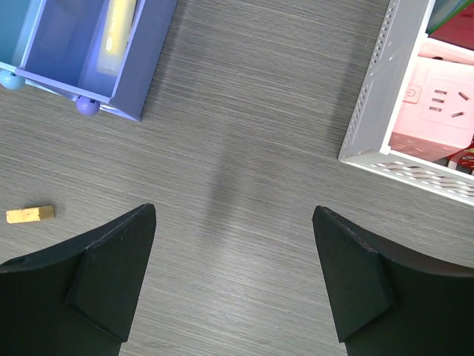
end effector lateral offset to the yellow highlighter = left 111 mm
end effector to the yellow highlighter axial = 208 mm
